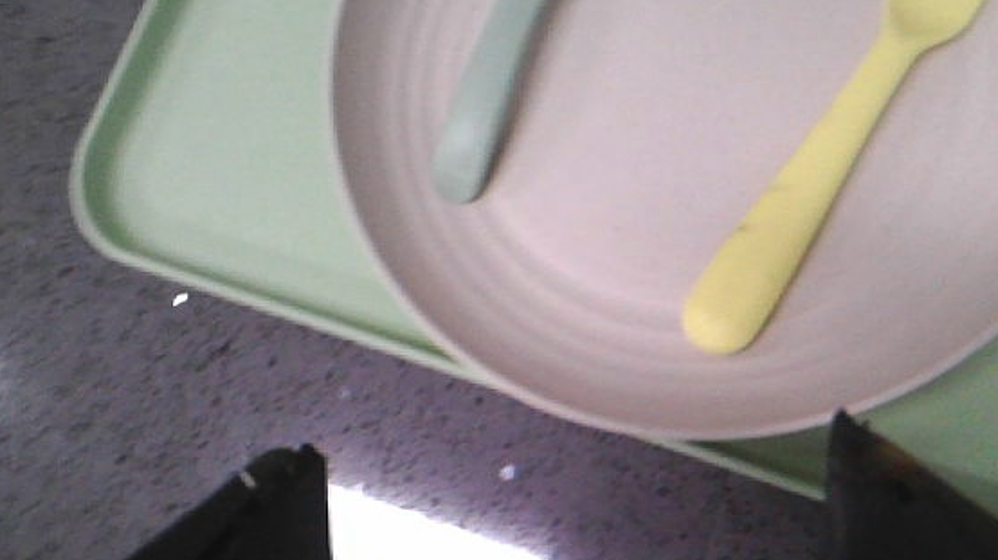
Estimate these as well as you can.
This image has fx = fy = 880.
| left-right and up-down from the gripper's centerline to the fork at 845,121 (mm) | right by 82, then up by 18 |
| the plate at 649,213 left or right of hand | right |
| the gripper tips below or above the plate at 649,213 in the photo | below |
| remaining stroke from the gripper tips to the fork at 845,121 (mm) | 164 |
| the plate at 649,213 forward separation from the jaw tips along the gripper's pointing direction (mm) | 165 |
